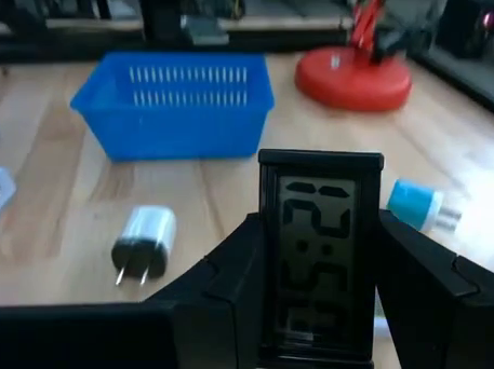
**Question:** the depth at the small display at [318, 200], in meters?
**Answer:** 0.101 m.

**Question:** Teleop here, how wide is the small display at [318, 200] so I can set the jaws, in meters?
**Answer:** 0.021 m.

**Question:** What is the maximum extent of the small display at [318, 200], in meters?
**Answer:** 0.046 m.

